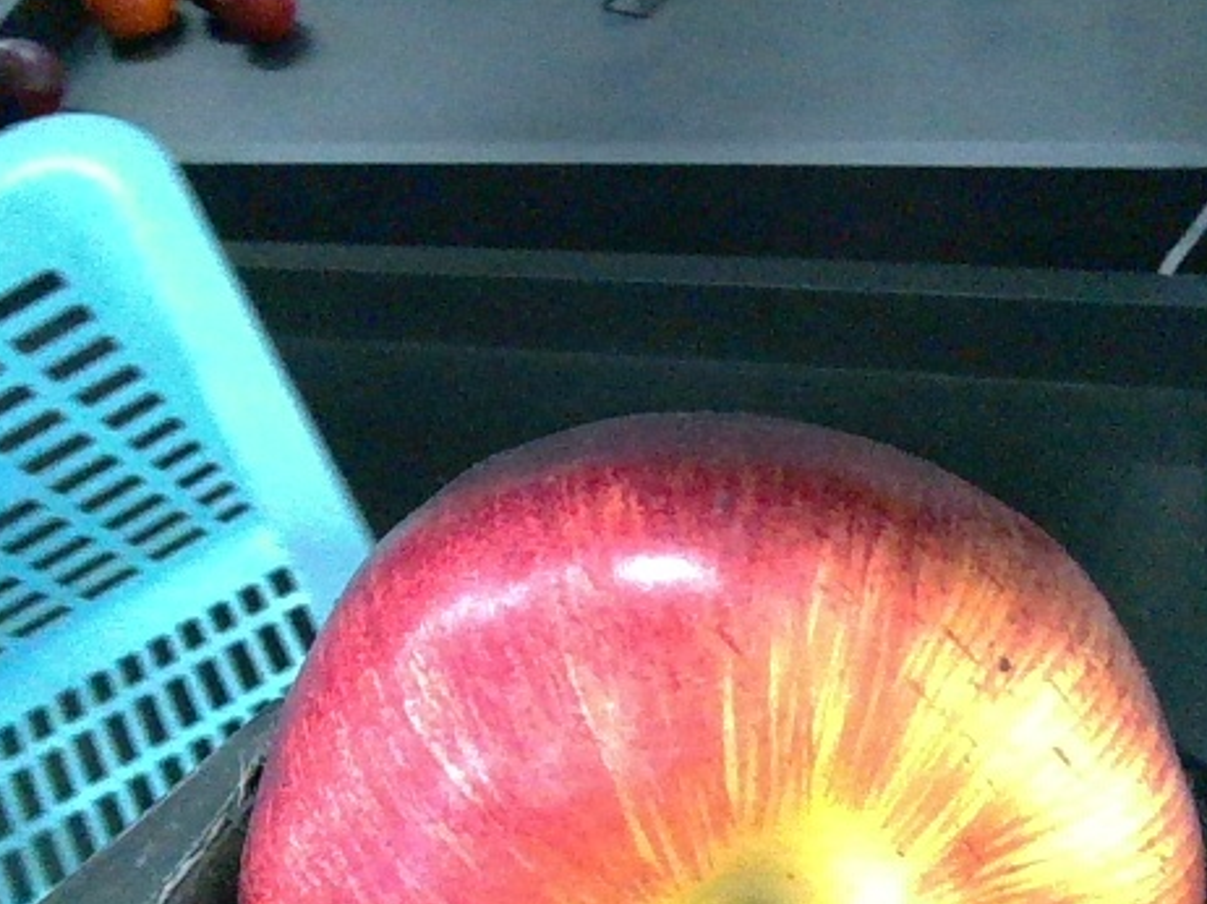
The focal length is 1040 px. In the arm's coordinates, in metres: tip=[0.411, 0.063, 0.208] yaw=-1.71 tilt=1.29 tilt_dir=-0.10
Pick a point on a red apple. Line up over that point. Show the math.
Red apple: pixel (730, 785)
Where the gripper would land: (696, 742)
Error right in the image ~ 0.003 m
Error up in the image ~ -0.024 m
Image right, in the arm's axes = (cos(yaw), sin(yaw)) = (cos(-1.71), sin(-1.71)) = (-0.139, -0.990)
Image up, in the arm's axes = (-sin(yaw), cos(yaw)) = (0.990, -0.139)
Move = error right * image right + error up * image up = 0.003 * (-0.139, -0.990) + (-0.024) * (0.990, -0.139) = (-0.024, 0.000) m
Target = tip + move = (0.411, 0.063) + (-0.024, 0.000) = (0.387, 0.063) m
Length of the move = sqrt((-0.024)**2 + 0.000**2) = 0.024 m
Lined up to begin with (within 0.02 m)? 0.024 >= 0.02, so no
